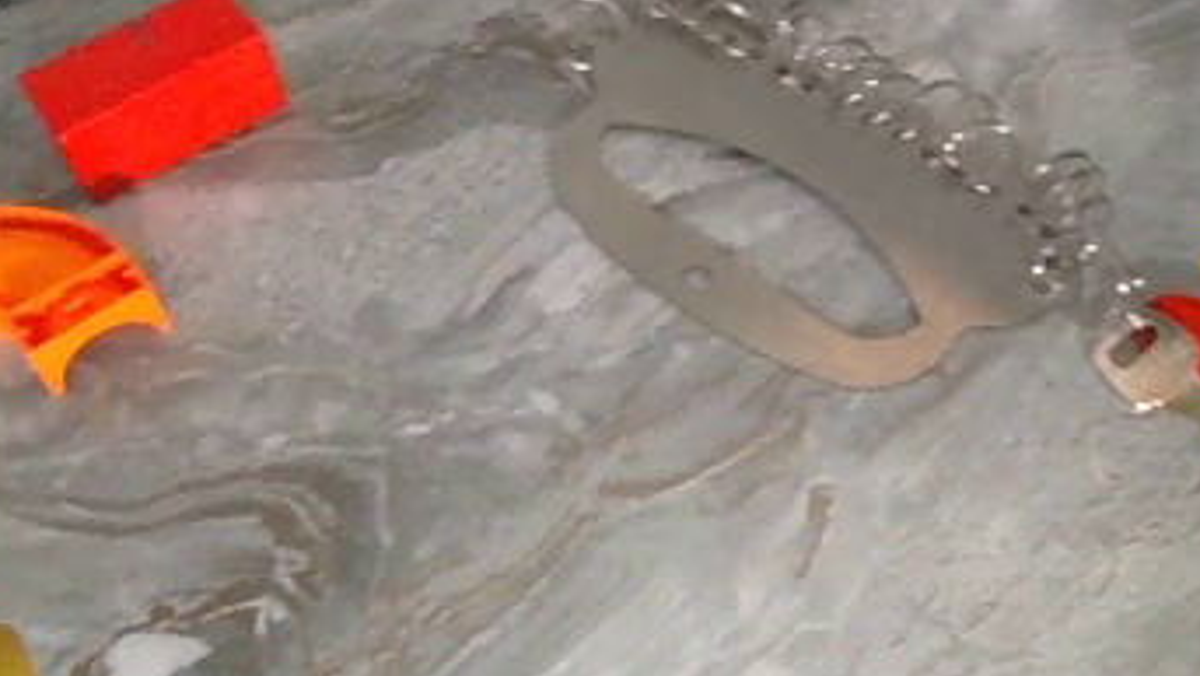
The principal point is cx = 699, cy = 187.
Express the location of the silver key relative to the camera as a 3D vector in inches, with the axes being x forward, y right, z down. (13.4, 4.4, 1.7)
